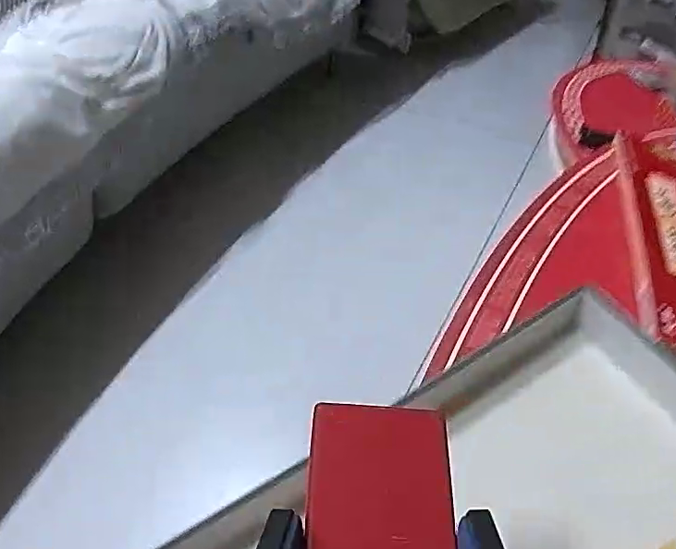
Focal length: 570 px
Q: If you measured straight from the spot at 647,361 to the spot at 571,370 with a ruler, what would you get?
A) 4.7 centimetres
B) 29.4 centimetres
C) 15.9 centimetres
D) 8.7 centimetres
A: A)
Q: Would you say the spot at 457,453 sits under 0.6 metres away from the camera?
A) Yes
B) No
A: A)
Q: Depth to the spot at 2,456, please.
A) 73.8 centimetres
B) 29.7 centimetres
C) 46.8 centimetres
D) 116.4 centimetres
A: A)
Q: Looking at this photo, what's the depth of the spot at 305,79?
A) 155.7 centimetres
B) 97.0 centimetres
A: A)
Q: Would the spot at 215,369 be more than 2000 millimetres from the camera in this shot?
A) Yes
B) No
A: B)
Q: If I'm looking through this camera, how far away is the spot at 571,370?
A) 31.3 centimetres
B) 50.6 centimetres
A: A)
